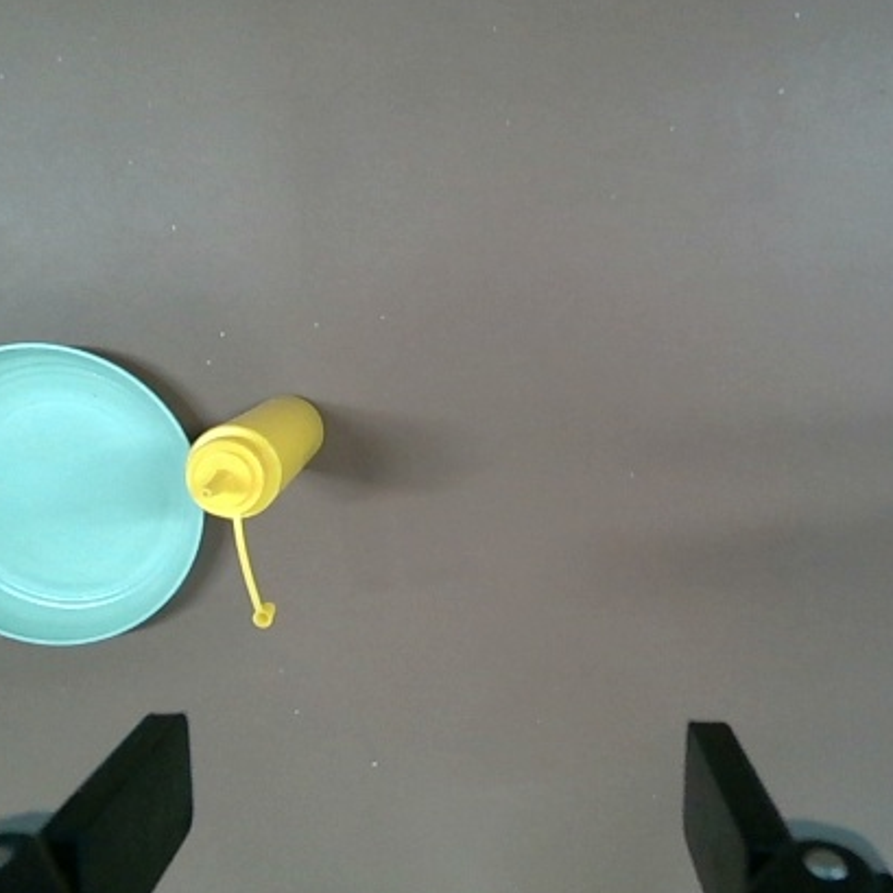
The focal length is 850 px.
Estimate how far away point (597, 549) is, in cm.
57.7
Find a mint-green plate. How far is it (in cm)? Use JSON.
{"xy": [42, 494], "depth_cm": 55.3}
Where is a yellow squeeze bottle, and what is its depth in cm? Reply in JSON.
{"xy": [252, 459], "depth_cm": 41.2}
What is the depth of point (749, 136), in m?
0.532
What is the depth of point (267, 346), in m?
0.546
